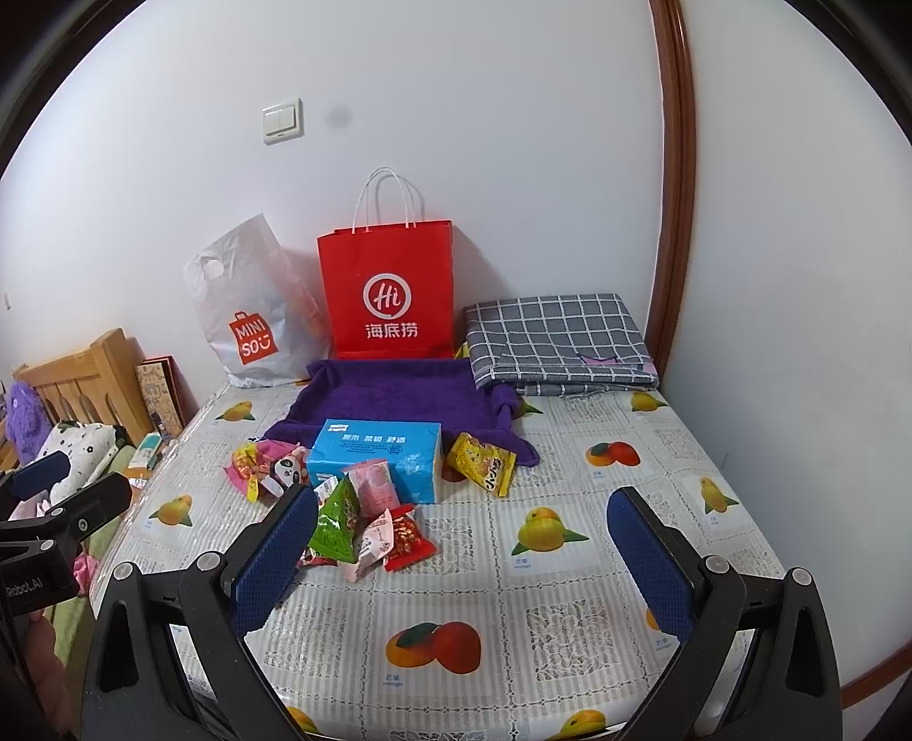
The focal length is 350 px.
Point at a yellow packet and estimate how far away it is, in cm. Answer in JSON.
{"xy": [482, 461], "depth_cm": 40.9}
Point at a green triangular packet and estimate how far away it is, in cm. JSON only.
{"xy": [336, 521], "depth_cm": 30.6}
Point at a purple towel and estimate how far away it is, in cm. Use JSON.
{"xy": [393, 399], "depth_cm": 58.2}
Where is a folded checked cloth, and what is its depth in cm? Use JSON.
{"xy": [558, 342], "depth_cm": 64.2}
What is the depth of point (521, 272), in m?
0.685
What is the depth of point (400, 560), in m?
0.317
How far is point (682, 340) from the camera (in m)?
0.669
